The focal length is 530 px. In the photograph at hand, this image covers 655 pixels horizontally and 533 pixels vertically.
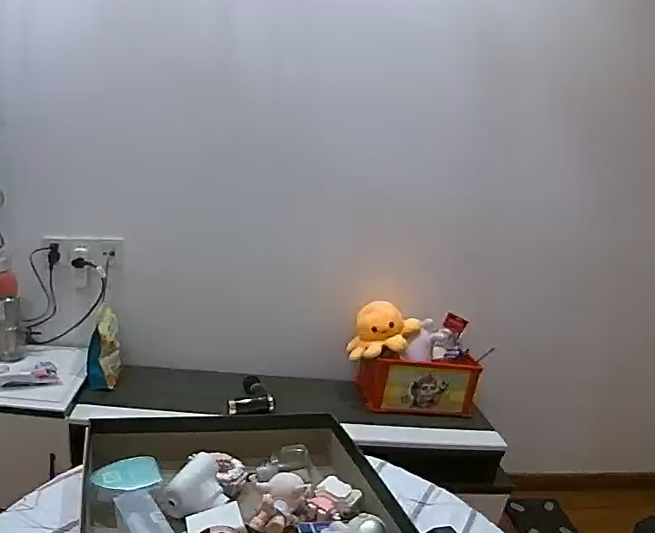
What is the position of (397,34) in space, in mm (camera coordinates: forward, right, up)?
(1489, 242, 693)

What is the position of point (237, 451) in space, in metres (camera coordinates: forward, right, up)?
(0.564, -0.097, -0.206)

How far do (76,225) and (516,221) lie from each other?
53.34 inches

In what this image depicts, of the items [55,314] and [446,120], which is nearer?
[55,314]

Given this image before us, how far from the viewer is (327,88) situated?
1.485 metres

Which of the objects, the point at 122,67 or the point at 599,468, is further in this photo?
the point at 599,468

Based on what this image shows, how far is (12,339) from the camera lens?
1325 mm

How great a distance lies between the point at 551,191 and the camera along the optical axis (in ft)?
5.444

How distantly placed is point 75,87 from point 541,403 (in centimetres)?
184.3

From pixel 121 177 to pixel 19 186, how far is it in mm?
315

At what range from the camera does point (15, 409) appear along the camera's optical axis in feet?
3.641

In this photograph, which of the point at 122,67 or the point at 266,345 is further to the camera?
the point at 266,345

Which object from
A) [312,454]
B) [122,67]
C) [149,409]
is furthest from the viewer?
[122,67]

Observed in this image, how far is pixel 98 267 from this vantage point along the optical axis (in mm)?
1448

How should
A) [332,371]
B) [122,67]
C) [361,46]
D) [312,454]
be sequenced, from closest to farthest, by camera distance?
[312,454] → [122,67] → [361,46] → [332,371]

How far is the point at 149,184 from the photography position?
144.6 cm

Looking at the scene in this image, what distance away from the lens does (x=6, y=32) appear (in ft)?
4.198

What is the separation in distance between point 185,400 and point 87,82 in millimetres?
950

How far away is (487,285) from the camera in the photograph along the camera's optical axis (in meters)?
1.677

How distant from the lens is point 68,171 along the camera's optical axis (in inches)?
54.93

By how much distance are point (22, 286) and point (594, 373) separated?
2.009 meters

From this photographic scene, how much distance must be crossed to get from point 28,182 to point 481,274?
1.411 m

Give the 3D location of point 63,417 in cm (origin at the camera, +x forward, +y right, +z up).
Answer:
(114.1, -63.8, -35.9)
